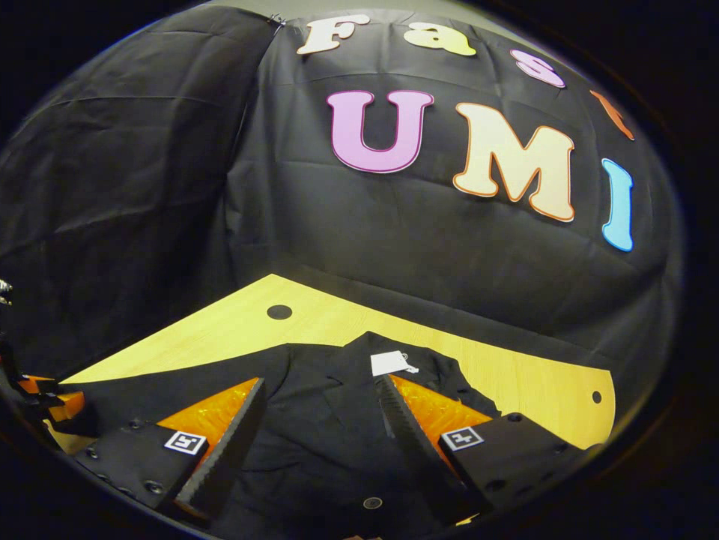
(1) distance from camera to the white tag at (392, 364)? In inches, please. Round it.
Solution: Around 15 inches.
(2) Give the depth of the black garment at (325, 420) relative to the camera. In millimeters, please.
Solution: Around 260 millimeters.
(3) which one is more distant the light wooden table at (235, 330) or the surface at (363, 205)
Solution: The surface at (363, 205).
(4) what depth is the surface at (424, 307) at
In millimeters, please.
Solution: Around 701 millimeters.
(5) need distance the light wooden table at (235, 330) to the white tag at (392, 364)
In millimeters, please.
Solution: Around 299 millimeters.
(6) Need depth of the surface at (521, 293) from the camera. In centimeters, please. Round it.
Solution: Around 59 centimeters.
